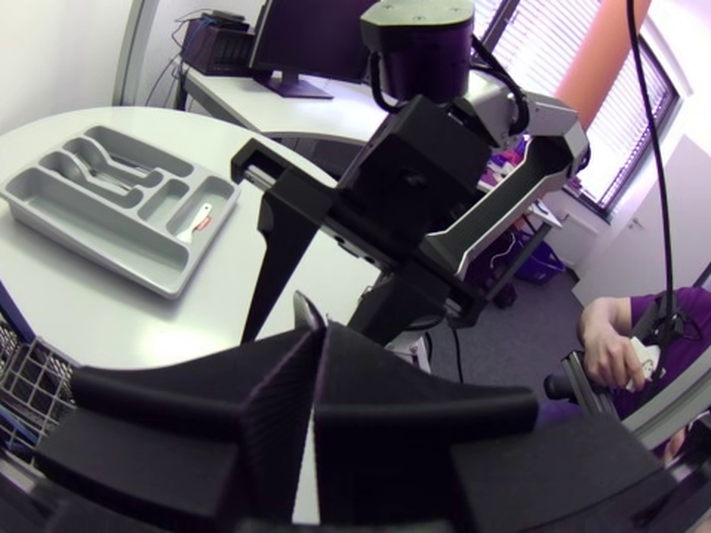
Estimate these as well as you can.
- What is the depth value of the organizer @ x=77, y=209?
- 37.8 cm
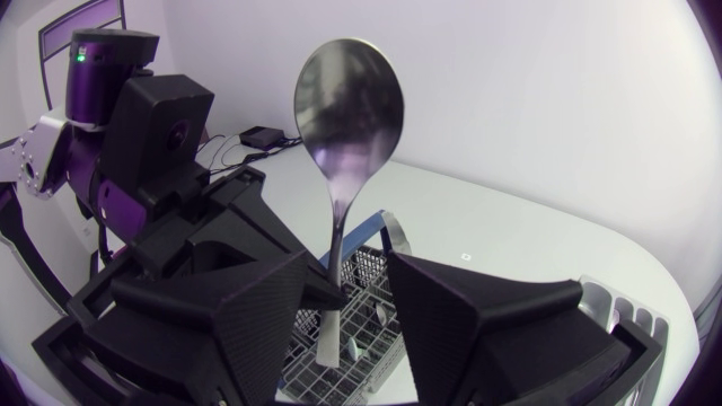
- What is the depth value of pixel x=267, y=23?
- 86.1 cm
